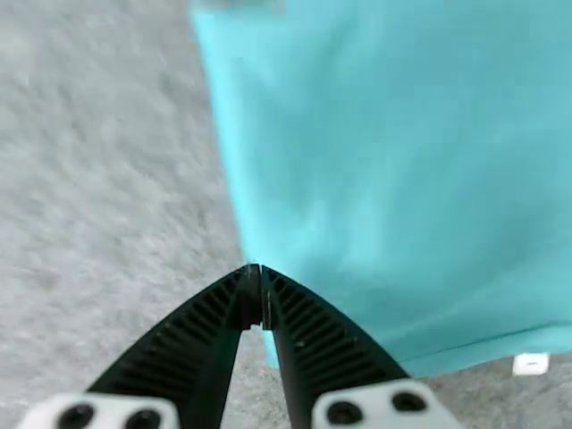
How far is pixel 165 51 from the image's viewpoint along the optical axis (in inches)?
6.28

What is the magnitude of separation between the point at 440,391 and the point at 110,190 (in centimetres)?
18.3

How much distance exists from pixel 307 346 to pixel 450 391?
0.486ft

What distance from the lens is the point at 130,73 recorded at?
16.2 cm

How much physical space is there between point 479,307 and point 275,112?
117 millimetres

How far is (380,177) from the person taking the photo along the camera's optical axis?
0.536 ft

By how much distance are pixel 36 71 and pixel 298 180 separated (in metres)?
0.112

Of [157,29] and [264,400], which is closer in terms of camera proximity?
[157,29]

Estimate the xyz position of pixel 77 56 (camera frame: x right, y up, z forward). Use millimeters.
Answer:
(-77, 60, 161)

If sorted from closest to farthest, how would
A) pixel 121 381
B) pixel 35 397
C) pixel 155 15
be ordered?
pixel 121 381 → pixel 155 15 → pixel 35 397

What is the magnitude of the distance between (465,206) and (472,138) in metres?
0.027

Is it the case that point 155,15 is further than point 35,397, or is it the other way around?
point 35,397

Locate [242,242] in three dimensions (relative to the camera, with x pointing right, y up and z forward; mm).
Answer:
(-14, -14, 180)

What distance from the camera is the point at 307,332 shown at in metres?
0.098

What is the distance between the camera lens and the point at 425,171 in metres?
0.162

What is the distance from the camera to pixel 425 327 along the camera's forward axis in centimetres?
17.0

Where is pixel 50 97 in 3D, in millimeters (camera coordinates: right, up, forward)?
(-90, 45, 164)

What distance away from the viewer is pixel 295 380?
85 mm

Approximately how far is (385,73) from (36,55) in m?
0.137

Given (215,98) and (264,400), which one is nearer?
(215,98)

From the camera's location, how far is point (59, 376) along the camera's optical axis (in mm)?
195

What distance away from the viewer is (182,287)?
0.185 m

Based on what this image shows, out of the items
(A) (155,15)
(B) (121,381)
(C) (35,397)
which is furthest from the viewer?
(C) (35,397)
